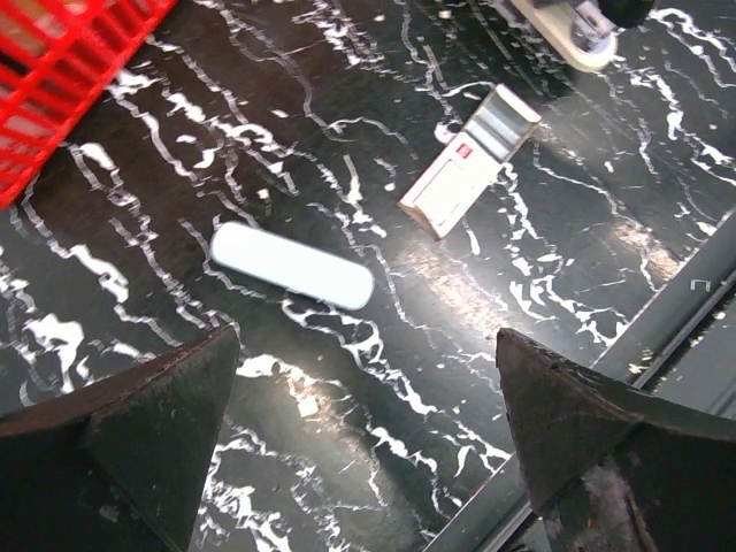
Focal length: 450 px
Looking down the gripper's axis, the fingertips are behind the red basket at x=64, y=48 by 18.3 cm.
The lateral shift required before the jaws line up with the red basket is 17.4 cm to the left.
